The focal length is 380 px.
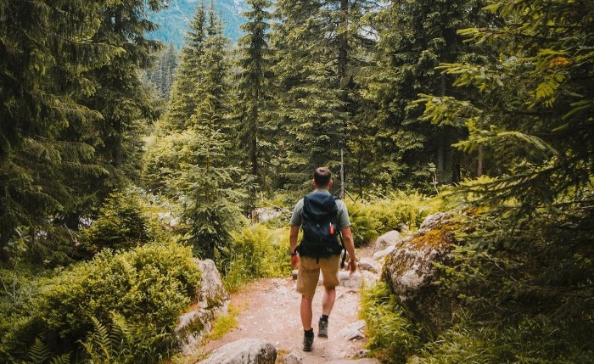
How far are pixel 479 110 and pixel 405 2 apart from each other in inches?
486

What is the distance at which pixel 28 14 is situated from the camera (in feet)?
19.0

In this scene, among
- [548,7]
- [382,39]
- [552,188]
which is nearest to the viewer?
[548,7]

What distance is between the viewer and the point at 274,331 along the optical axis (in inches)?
268

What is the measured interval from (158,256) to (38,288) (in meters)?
3.20

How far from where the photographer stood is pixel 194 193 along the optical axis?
30.2 feet

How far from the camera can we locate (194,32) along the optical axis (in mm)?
36483

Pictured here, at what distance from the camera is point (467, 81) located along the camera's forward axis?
357 centimetres

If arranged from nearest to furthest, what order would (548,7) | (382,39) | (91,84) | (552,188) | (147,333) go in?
1. (548,7)
2. (552,188)
3. (147,333)
4. (91,84)
5. (382,39)

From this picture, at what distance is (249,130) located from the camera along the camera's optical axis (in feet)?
64.5

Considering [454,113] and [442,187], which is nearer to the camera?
[454,113]

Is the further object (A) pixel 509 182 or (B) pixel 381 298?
(B) pixel 381 298

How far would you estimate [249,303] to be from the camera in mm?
8038

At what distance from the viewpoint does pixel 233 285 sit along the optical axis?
8.67m

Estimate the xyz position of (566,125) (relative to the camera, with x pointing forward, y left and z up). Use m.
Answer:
(3.02, -2.23, 0.47)

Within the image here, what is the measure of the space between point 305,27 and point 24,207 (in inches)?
550

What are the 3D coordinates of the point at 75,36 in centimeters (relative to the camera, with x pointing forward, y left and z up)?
(679, 385, 254)

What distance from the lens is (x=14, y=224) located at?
754 cm

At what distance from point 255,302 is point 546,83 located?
6765 millimetres

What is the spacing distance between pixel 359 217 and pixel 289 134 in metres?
7.63

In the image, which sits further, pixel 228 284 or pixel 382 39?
pixel 382 39

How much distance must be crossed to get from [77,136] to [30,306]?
767 centimetres

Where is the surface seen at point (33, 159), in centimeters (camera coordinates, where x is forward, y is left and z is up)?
(862, 574, 51)
